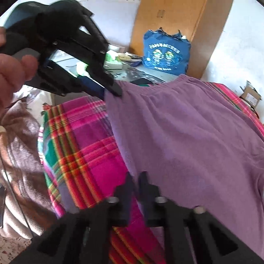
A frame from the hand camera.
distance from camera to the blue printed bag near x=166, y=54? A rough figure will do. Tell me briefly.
Depth: 0.58m.

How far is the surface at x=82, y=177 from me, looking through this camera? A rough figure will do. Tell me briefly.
Maybe 0.12m.

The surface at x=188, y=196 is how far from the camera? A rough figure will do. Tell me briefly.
Approximately 0.11m.

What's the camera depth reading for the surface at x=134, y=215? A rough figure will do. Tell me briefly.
The depth is 0.10m.

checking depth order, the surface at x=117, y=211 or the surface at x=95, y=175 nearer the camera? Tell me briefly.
The surface at x=117, y=211 is closer.

